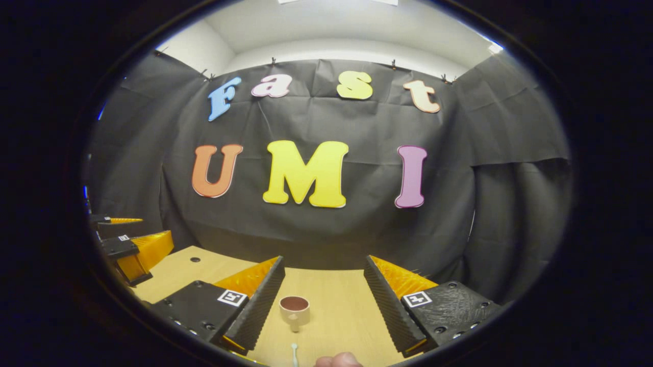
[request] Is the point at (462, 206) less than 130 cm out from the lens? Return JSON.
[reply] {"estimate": true}
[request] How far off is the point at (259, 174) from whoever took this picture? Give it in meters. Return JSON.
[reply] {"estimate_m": 0.698}
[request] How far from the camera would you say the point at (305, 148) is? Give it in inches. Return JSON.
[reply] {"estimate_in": 27.7}
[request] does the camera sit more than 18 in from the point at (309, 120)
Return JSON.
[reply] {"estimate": true}
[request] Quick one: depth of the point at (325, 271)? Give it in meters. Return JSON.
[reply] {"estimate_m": 0.657}
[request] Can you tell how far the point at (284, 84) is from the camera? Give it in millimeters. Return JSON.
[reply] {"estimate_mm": 747}
